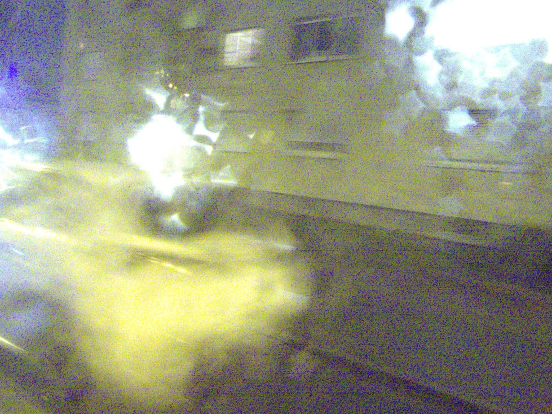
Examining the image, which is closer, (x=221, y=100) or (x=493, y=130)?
(x=493, y=130)

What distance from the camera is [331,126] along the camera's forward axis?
12913 mm

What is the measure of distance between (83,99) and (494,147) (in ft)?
63.7

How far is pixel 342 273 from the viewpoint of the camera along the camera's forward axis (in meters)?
6.69

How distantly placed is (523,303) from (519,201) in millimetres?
4084

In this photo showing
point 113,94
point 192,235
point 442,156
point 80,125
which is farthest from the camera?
point 113,94

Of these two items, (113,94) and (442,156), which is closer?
(442,156)

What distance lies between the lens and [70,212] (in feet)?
9.62

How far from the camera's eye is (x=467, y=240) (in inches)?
397

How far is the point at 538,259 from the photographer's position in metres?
6.30

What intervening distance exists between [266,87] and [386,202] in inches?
223

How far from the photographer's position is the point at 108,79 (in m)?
20.9

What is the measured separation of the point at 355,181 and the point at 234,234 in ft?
30.9

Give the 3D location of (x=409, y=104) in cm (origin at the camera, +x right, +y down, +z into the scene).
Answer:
(344, -254, 1106)

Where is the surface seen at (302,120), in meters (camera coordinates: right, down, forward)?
(0.83, -2.58, 13.65)

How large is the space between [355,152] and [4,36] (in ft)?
26.6

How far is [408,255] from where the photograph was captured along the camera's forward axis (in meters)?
7.95

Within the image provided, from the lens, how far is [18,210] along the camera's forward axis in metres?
3.34

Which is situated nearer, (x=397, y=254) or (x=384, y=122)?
(x=397, y=254)

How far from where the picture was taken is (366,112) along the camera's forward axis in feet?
39.0

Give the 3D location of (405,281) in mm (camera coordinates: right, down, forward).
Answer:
(1964, 1086, 6547)

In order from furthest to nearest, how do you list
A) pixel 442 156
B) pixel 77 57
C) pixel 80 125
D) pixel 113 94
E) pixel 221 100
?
pixel 77 57, pixel 113 94, pixel 80 125, pixel 221 100, pixel 442 156

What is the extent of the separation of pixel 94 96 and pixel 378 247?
698 inches
